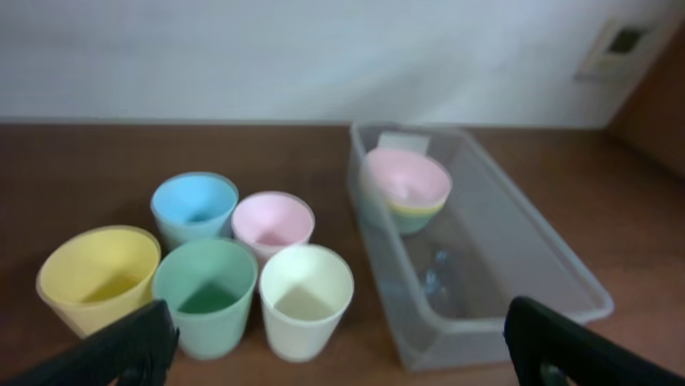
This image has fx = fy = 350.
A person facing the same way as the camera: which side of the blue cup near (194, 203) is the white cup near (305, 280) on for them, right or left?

right

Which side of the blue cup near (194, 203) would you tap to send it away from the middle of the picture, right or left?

right

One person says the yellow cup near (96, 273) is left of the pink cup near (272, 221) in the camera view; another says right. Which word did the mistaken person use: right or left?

right

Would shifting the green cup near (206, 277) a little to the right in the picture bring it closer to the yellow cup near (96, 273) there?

no

